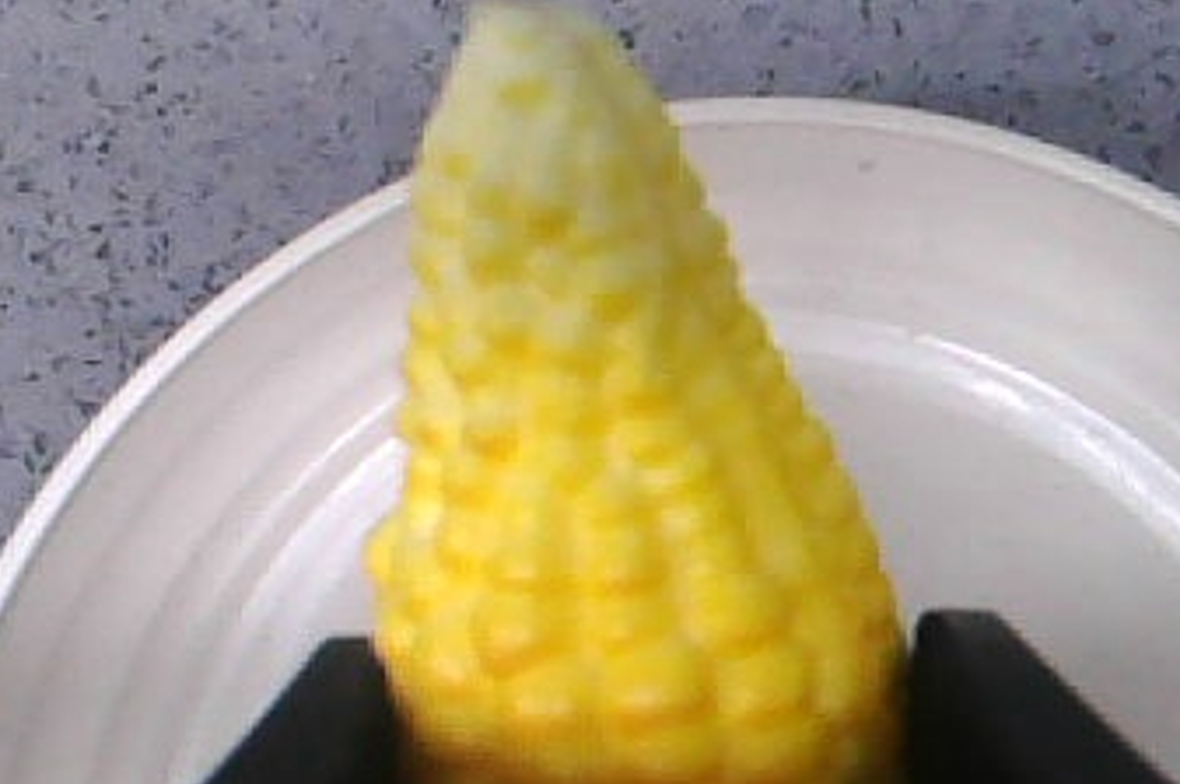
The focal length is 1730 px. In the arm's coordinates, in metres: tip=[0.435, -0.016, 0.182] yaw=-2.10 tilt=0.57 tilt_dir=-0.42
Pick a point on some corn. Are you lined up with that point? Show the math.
Corn: pixel (639, 624)
Going straight down, the gripper lands at: (653, 737)
Gap right in the picture ≈ 0.000 m
Gap up in the picture ≈ 0.007 m
Picture right, in the arm's axes = (cos(yaw), sin(yaw)) = (cos(-2.10), sin(-2.10)) = (-0.505, -0.863)
Picture up, in the arm's axes = (-sin(yaw), cos(yaw)) = (0.863, -0.505)
Move = gap right · picture right + gap up · picture up = 0.000 · (-0.505, -0.863) + 0.007 · (0.863, -0.505) = (0.006, -0.004) m
New position = tip + move = (0.435, -0.016) + (0.006, -0.004) = (0.441, -0.020) m
Length of the move = √(0.006² + (-0.004)²) = 0.007 m
Lined up (within 0.02 m)? 0.007 < 0.02, so yes
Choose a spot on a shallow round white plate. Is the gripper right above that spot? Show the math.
Shallow round white plate: pixel (1122, 439)
Going straight down, the gripper lands at: (653, 737)
Gap right in the picture ≈ 0.055 m
Gap up in the picture ≈ 0.031 m
Picture right, in the arm's axes = (cos(yaw), sin(yaw)) = (cos(-2.10), sin(-2.10)) = (-0.505, -0.863)
Picture up, in the arm's axes = (-sin(yaw), cos(yaw)) = (0.863, -0.505)
Move = gap right · picture right + gap up · picture up = 0.055 · (-0.505, -0.863) + 0.031 · (0.863, -0.505) = (-0.001, -0.063) m
New position = tip + move = (0.435, -0.016) + (-0.001, -0.063) = (0.434, -0.079) m
Length of the move = √((-0.001)² + (-0.063)²) = 0.063 m
Lined up (within 0.02 m)? 0.063 ≥ 0.02, so no
